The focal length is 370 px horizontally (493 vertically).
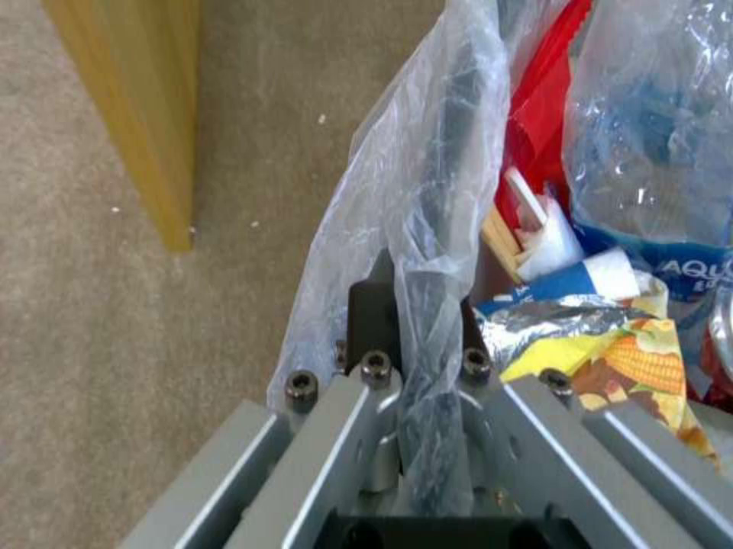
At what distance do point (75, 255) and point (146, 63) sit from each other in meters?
0.202

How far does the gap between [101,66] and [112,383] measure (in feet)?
0.784

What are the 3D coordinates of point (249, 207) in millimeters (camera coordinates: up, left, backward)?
(67, 144, -463)

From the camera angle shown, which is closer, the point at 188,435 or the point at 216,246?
the point at 188,435

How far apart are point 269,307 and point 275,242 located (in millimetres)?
63

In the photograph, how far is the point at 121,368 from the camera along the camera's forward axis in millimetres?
381

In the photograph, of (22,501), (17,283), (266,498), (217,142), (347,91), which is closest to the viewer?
(266,498)

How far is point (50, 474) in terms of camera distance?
342mm

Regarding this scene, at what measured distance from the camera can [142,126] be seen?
0.977 feet

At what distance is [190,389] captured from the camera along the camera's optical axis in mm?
387

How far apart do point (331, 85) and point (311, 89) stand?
0.030 m

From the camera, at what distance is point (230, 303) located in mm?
422

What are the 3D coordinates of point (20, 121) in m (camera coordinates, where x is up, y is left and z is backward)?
(0.142, 0.415, -0.444)

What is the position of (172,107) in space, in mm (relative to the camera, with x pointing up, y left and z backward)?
(134, 201, -386)

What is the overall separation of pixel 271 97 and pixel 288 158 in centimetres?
8.1

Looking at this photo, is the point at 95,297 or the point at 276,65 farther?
the point at 276,65

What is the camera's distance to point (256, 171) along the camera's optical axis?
18.91 inches

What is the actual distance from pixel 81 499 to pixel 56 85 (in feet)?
1.257

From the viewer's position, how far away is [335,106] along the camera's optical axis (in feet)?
1.760

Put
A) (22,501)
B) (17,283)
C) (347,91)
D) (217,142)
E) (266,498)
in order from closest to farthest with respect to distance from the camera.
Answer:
(266,498), (22,501), (17,283), (217,142), (347,91)

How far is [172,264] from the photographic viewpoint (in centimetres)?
42.3

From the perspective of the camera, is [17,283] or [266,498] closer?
[266,498]

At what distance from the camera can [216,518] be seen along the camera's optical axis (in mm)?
63
